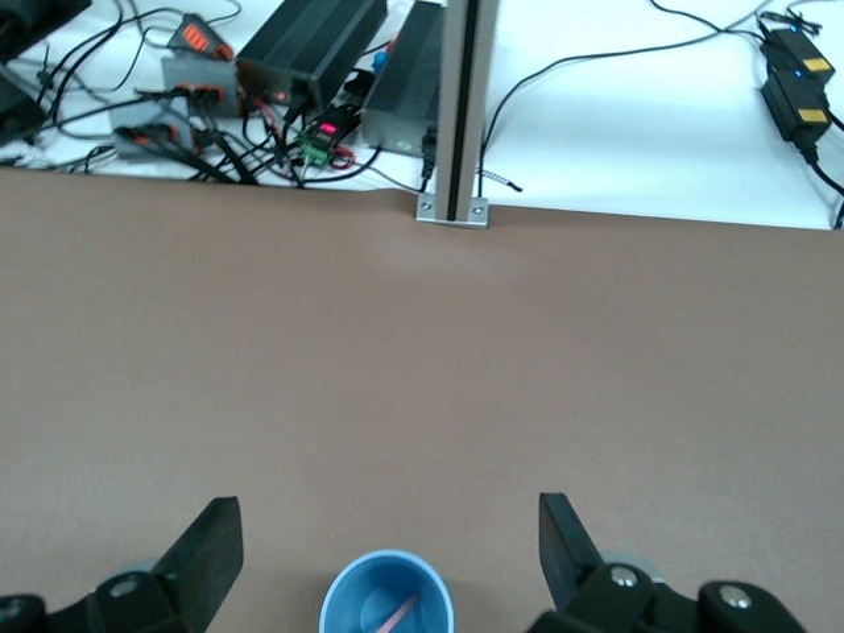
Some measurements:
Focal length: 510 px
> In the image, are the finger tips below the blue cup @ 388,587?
no
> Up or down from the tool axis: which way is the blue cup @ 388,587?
down
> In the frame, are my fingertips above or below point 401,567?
above
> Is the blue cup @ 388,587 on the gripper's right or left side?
left
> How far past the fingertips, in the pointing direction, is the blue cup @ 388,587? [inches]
7.3
